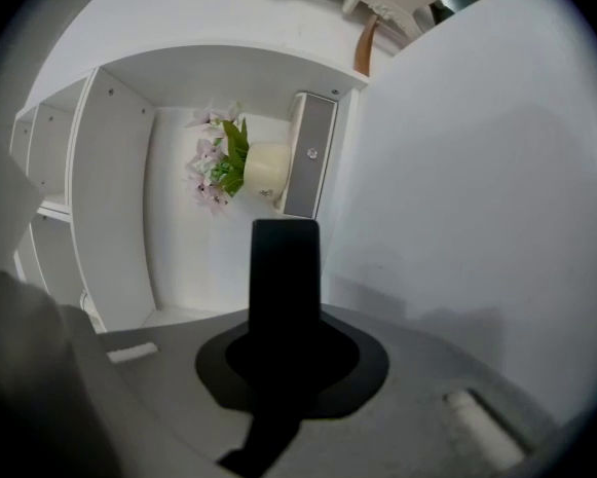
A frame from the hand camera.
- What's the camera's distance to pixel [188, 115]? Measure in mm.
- 301 millimetres
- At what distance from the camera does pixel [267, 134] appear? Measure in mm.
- 363 millimetres
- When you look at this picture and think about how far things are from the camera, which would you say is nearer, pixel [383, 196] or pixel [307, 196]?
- pixel [383, 196]
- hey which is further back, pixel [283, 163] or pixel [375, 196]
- pixel [283, 163]
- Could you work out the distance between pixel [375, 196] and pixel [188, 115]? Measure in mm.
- 512 millimetres
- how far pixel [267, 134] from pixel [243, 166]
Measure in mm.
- 201 millimetres
